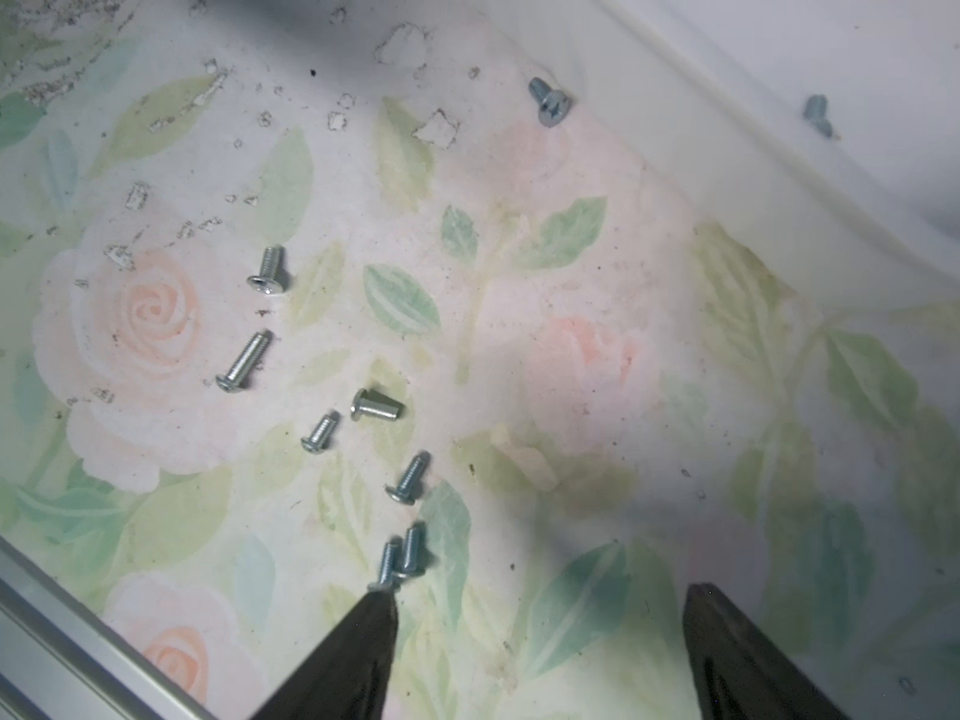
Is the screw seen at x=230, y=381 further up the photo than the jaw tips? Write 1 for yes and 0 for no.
1
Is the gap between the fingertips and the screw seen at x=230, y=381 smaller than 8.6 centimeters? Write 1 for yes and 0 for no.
0
